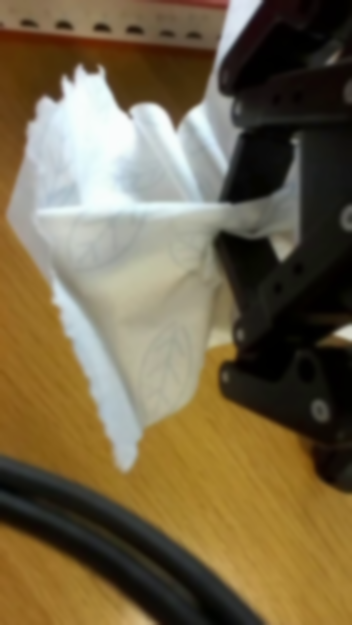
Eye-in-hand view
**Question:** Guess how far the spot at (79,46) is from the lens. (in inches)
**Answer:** 9.7

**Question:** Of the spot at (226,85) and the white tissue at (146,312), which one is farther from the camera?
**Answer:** white tissue at (146,312)

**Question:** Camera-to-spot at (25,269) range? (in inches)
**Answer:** 8.9

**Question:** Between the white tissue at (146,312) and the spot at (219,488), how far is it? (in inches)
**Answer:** 6.0

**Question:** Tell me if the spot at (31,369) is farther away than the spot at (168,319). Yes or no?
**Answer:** Yes.

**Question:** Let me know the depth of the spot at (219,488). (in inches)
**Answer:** 9.3

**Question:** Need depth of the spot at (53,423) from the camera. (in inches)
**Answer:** 8.7

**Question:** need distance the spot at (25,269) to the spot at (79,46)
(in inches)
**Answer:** 6.2

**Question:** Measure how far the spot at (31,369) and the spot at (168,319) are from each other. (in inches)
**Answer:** 4.6

